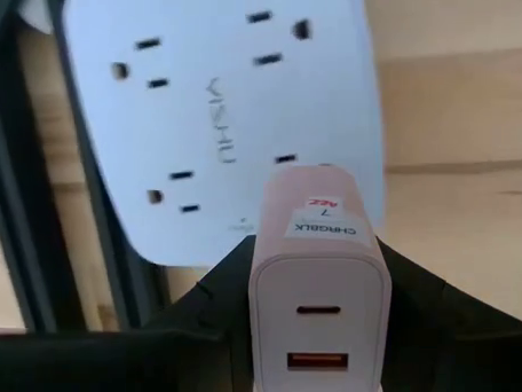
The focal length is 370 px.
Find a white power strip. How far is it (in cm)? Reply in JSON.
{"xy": [224, 76], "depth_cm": 12.0}
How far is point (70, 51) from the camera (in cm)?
12.9
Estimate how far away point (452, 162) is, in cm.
15.7
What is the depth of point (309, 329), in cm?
7.3
